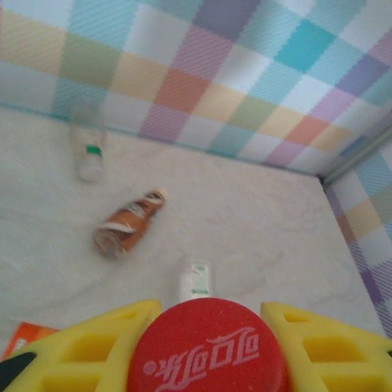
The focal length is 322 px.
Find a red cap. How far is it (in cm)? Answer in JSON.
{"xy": [206, 347], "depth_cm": 6.7}
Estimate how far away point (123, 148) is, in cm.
64.4
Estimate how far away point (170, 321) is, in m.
0.073
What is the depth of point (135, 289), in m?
0.498
